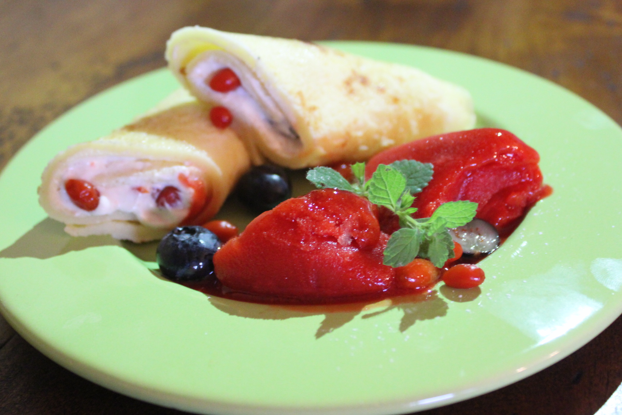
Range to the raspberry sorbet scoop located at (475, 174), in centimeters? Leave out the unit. 26.0
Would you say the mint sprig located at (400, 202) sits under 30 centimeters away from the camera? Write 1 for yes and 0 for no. 1
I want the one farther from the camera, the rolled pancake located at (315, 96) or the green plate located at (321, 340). rolled pancake
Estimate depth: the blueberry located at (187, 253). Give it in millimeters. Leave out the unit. 251
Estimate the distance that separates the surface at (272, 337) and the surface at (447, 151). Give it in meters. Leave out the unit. 0.096
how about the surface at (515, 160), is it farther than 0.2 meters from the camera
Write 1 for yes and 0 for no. 1
